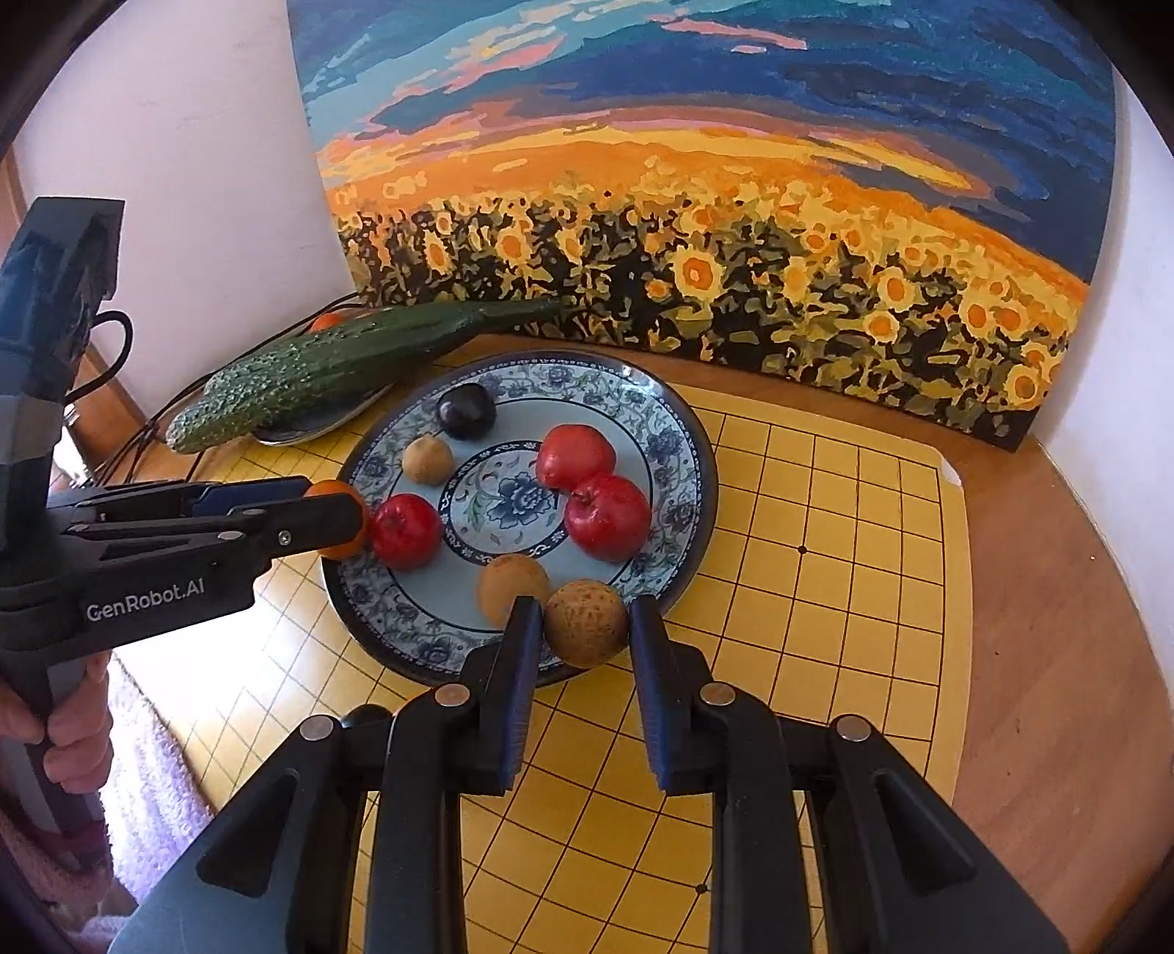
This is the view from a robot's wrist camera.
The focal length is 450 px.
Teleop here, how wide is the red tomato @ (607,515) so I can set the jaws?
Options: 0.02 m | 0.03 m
0.03 m
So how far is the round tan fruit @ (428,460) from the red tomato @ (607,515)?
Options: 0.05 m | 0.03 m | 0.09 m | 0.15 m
0.09 m
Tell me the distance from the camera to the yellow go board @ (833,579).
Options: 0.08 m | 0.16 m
0.16 m
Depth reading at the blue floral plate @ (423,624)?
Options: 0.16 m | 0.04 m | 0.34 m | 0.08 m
0.16 m
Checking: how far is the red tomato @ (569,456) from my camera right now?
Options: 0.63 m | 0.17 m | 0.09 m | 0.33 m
0.17 m
